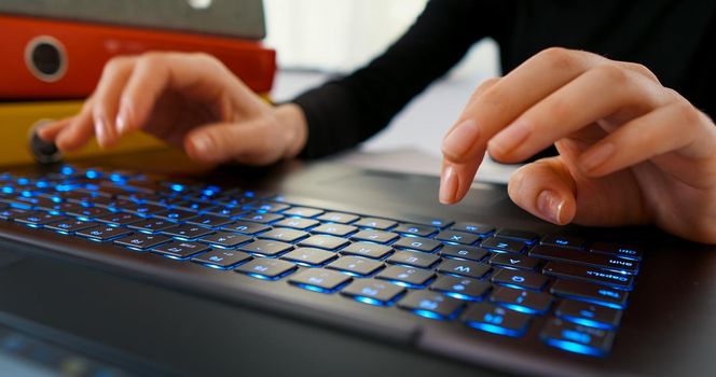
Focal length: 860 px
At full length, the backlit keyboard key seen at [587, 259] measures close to 39 mm.
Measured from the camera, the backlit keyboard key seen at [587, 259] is 309 mm away.
